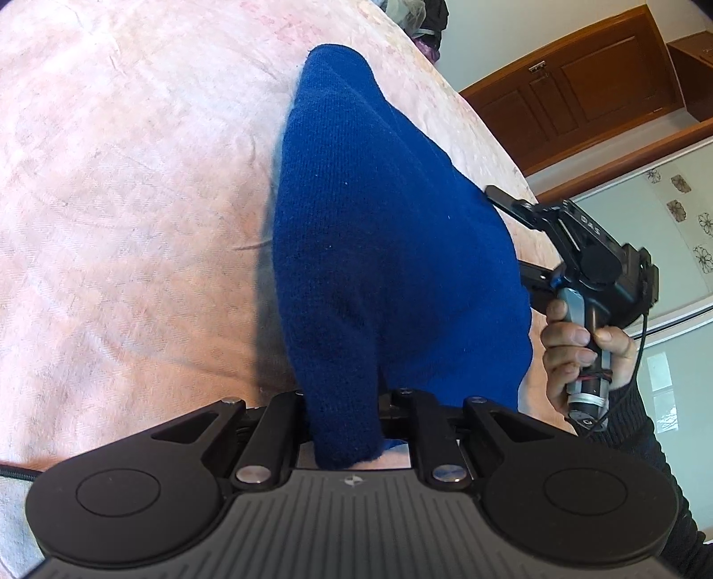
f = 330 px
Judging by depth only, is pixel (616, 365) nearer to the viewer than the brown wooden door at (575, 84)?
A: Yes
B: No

A

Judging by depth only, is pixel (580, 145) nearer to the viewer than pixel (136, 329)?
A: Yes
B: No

B

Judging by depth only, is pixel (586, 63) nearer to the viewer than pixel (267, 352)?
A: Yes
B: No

B

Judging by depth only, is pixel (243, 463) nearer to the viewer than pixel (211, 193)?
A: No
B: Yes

B

